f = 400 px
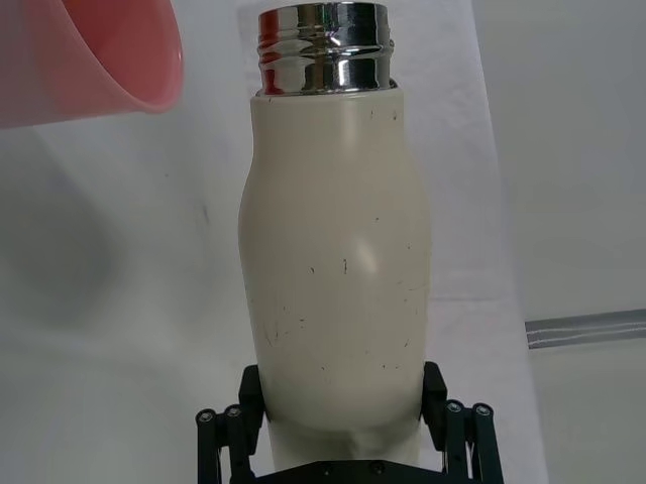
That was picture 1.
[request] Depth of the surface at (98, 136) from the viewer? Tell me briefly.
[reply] Its depth is about 225 millimetres.
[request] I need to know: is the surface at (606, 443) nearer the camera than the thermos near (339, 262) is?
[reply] No.
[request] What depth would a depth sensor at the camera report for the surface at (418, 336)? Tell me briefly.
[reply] The depth is 144 millimetres.
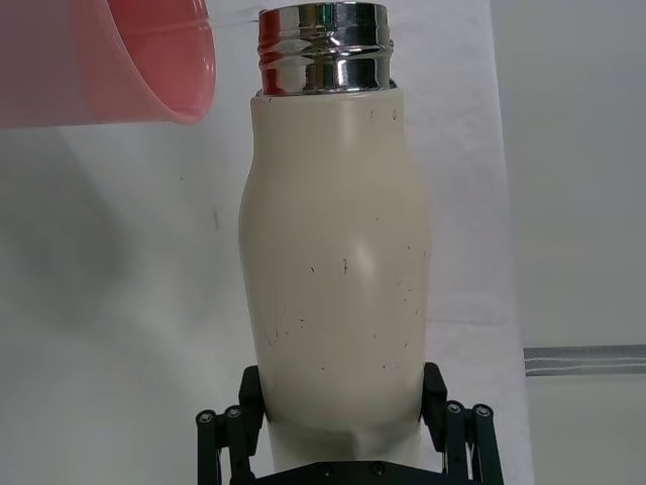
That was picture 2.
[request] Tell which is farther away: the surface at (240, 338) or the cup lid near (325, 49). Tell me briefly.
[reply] The surface at (240, 338) is further.
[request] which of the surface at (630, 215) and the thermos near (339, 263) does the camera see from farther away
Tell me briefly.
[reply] I think the surface at (630, 215).
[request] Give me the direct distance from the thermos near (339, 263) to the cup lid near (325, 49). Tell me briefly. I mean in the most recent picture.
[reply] Roughly 59 millimetres in a straight line.
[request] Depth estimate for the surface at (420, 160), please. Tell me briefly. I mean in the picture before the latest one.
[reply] Maybe 530 millimetres.
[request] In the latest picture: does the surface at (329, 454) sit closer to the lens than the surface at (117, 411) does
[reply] Yes.
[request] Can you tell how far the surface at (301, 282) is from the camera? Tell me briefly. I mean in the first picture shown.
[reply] Maybe 123 millimetres.
